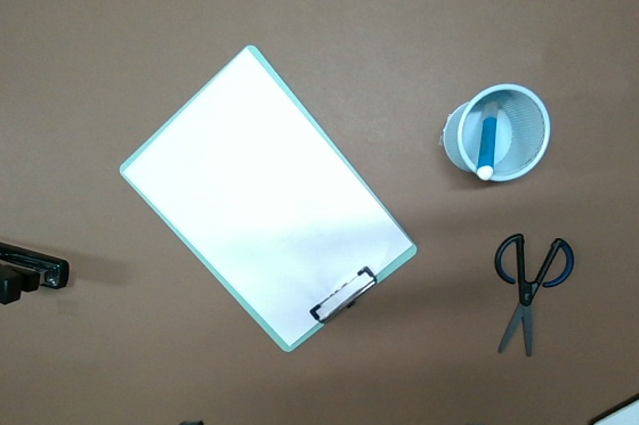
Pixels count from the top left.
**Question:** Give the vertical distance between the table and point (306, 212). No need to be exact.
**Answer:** 0 centimetres

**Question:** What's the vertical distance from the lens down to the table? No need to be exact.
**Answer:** 54 centimetres

